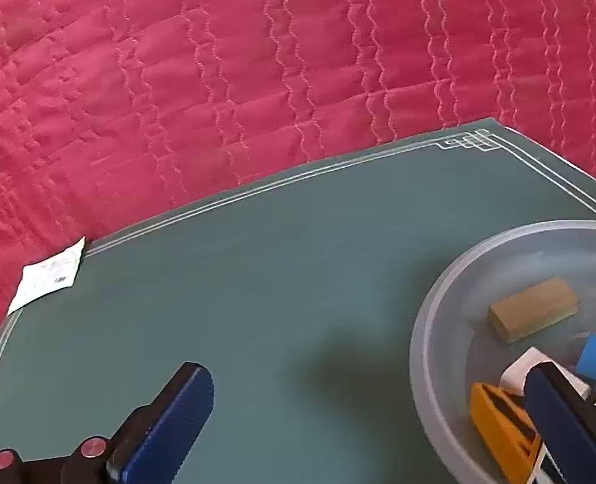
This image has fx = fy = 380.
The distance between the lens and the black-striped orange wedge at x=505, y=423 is 0.14 metres.
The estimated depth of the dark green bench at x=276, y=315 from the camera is 0.29 metres.
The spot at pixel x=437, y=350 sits 0.19 metres from the camera.
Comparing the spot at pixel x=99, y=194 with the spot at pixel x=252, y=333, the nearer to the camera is the spot at pixel x=252, y=333.
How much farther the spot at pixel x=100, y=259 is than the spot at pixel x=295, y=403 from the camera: 0.25 metres.
